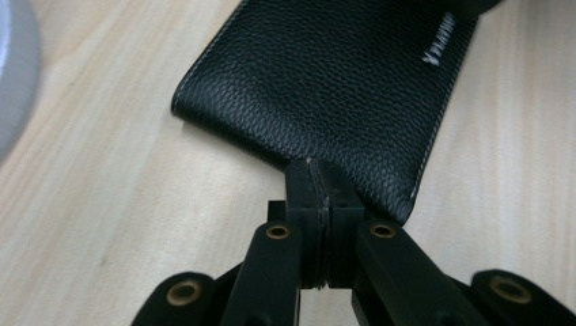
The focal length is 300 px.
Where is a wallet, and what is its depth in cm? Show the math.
Location: (318, 79)
Endpoints: (228, 20), (438, 122)
Size in the image = √((438 − 228)² + (122 − 20)²) = 233 px
Real size ≈ 10.6 cm
Distance from the camera = focal length × real size ÷ size in the image = 300 × 10.6 ÷ 233 = 13.6 cm
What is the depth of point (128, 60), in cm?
13.7
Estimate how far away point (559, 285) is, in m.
0.118
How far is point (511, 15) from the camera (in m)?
0.159
